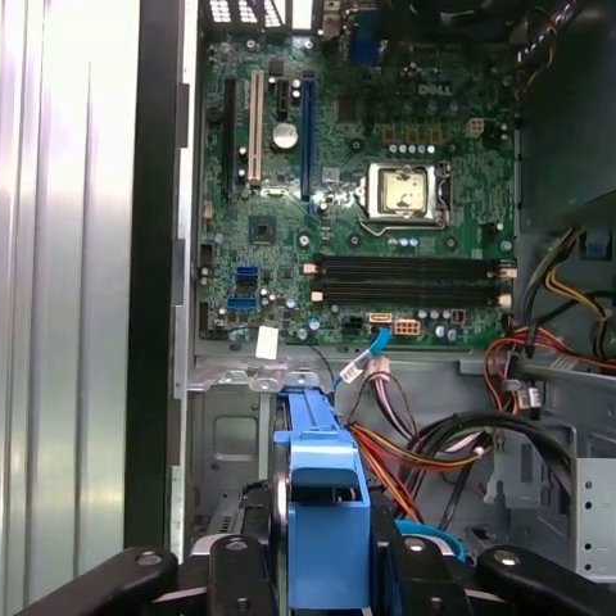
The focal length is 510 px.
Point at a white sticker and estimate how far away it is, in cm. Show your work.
Pixel: (267, 334)
Endpoints: (265, 359), (269, 327)
Size in the image = √((269 - 265)² + (359 - 327)²) = 32 px
Physical size ≈ 2.3 cm
Depth = focal length × physical size / size in the image = 510 × 2.3 / 32 = 36.7 cm
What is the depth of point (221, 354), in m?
0.40
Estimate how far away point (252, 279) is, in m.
0.40
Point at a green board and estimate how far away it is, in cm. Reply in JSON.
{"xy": [421, 96], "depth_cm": 40.2}
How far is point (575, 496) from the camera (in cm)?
25.1
